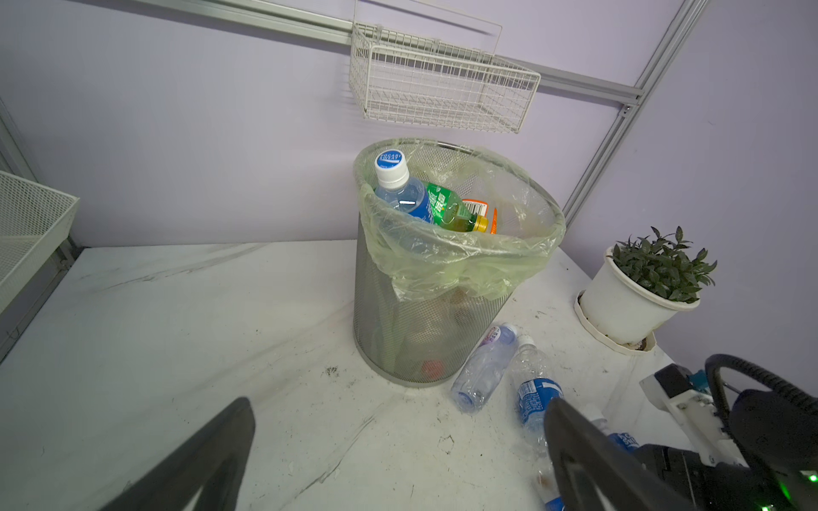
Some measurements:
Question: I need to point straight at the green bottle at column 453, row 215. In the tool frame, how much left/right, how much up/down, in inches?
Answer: 2.9 inches right, 1.8 inches down

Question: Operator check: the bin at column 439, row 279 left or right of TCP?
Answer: right

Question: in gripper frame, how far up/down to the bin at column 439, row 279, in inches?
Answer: 2.3 inches down

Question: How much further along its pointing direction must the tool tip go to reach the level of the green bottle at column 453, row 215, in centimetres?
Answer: ~30.0 centimetres

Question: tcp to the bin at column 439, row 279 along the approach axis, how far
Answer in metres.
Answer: ~0.172 metres

